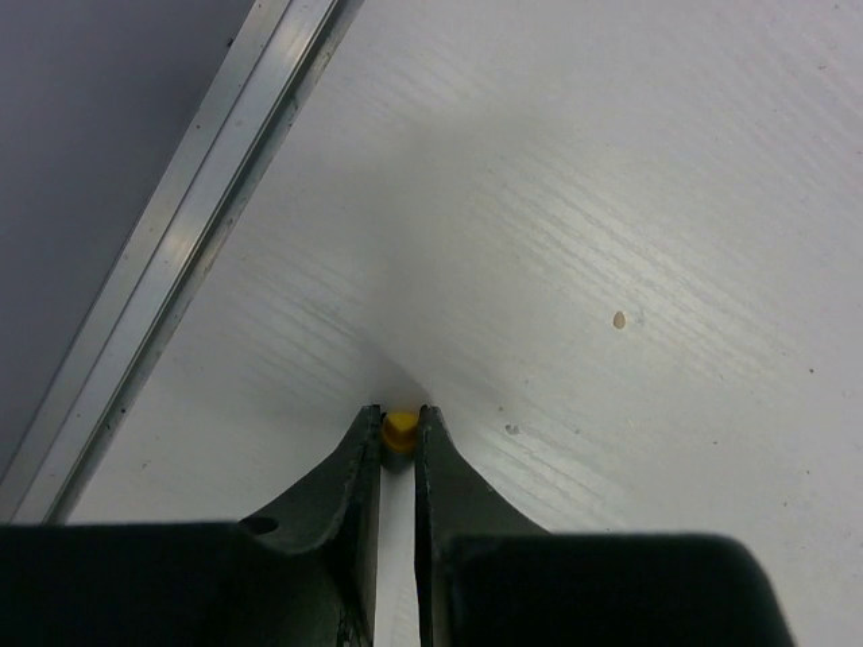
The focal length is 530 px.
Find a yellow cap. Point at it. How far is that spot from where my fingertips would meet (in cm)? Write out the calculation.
Where the fingertips would meet: pixel (410, 414), depth ≈ 14.8 cm
Yellow cap: pixel (399, 425), depth ≈ 13.9 cm
Forward = object depth − fingertip depth = 13.9 − 14.8 = -0.9 cm
Right of the fingertips ≈ -0.2 cm
Down from the fingertips ≈ 0.1 cm
Total distance = √(forward² + right² + down²) = √((-0.9)² + (-0.2)² + 0.1²) = 0.9 cm
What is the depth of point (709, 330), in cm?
14.2
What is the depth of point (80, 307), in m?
0.141
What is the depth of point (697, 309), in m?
0.140
